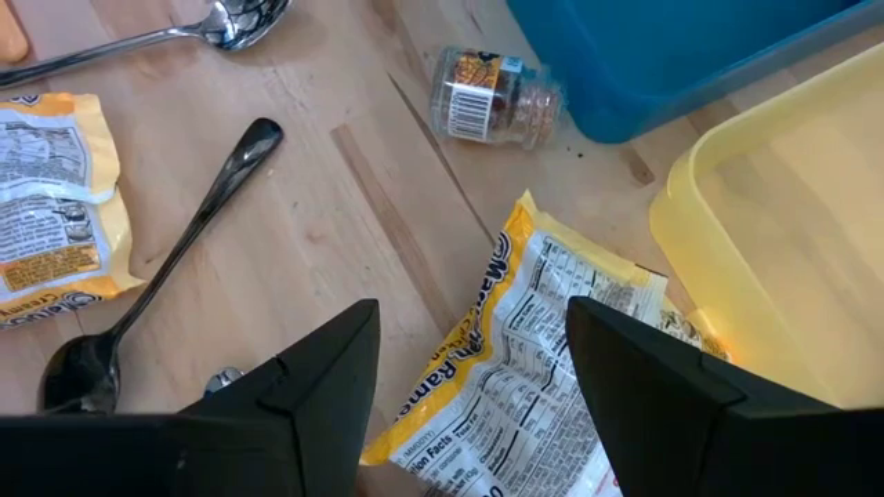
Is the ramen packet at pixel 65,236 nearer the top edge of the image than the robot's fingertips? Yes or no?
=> Yes.
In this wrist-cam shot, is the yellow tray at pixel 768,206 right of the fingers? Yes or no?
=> Yes.
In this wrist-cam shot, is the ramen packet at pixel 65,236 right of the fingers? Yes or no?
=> No.
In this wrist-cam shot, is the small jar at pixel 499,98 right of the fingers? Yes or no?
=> Yes.
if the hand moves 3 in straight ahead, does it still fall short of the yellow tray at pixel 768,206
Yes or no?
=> Yes.
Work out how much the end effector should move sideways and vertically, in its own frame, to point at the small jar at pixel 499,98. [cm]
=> 1.5 to the right, 4.7 up
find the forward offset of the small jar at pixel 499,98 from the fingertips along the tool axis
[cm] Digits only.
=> 11.1
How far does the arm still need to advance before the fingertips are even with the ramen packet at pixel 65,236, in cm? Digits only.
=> 10.4
